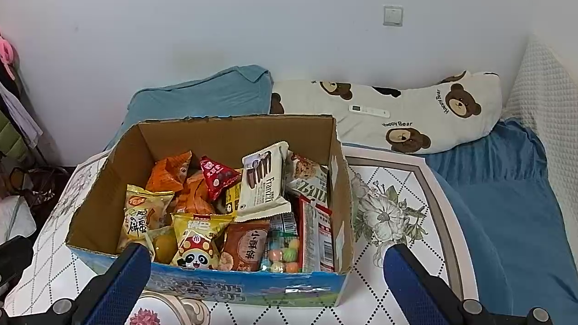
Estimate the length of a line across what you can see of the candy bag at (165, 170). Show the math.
Real size ~ 6.4 cm
Edges: (153, 167), (186, 175)
Size in pixels = sqrt((186 - 153)**2 + (175 - 167)**2) = 34 px
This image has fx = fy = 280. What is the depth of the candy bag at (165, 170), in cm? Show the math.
Distance from the camera = focal length * real size / size in pixels = 280 * 6.4 / 34 = 52.7 cm
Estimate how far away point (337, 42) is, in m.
1.203
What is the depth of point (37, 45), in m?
1.296
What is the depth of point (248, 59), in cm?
133.1
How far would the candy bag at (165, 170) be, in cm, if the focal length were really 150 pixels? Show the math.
Distance from the camera = focal length * real size / size in pixels = 150 * 6.4 / 34 = 28.2 cm
